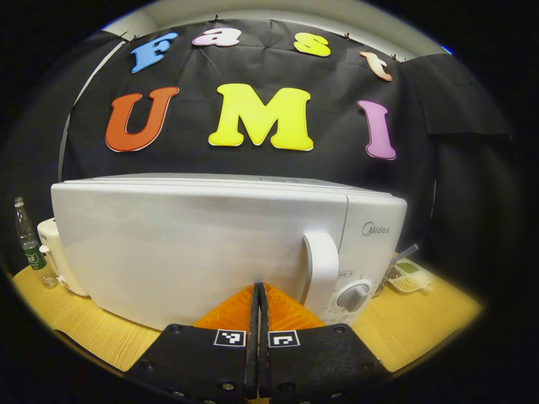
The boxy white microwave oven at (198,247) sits 11 centimeters from the camera.
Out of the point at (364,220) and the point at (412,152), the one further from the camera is the point at (412,152).
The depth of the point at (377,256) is 13 centimeters.
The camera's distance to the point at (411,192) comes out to 59 centimeters.
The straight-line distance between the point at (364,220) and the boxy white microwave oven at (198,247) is 12 centimeters.
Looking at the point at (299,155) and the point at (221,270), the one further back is the point at (299,155).
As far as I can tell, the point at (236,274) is 12 centimeters from the camera.
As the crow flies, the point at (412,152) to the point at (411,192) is 20 centimeters.
